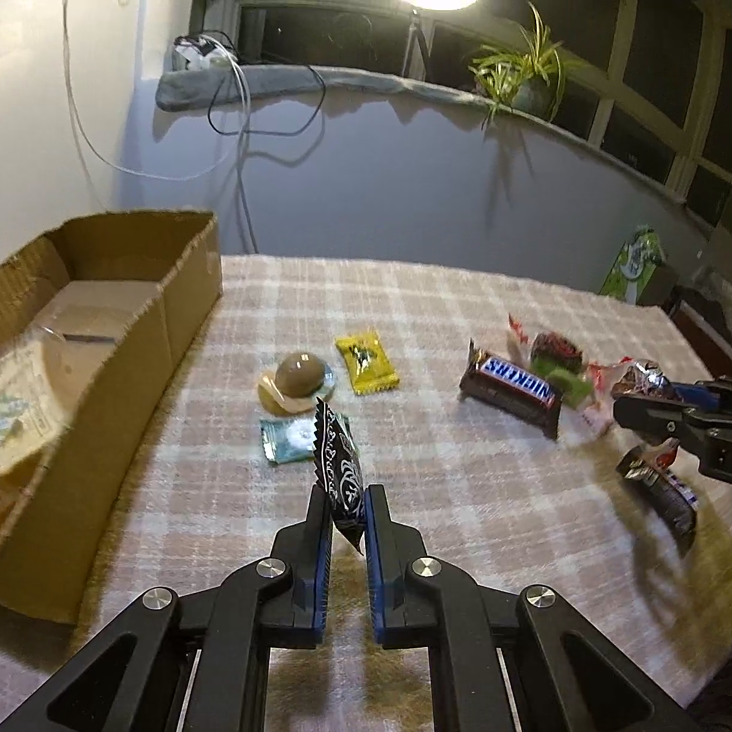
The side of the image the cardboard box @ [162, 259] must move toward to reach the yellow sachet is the right.
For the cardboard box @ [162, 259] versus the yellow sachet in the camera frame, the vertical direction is up.
